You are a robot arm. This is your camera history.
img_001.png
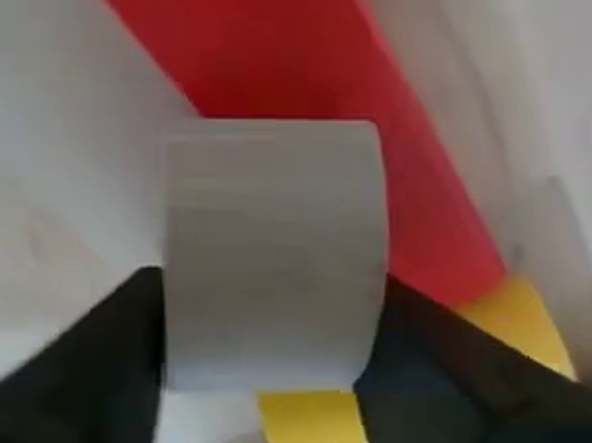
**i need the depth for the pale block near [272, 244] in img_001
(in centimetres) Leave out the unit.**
8.8

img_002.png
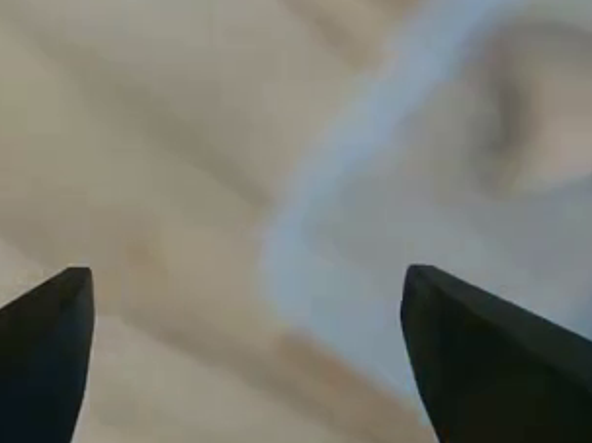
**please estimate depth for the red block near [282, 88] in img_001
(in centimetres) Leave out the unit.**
10.2

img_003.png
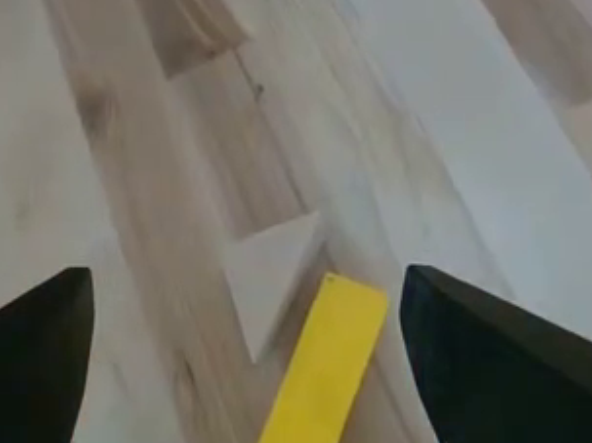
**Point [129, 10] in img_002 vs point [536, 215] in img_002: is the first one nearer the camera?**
Yes

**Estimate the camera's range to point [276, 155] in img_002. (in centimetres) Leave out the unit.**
23.7

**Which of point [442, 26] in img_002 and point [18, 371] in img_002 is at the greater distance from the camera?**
point [442, 26] in img_002

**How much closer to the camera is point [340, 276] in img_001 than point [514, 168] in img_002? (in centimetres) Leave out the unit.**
16.1

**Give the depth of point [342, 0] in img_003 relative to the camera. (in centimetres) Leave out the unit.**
27.5

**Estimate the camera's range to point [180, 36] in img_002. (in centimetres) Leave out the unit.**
21.8

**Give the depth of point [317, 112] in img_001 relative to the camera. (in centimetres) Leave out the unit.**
10.6

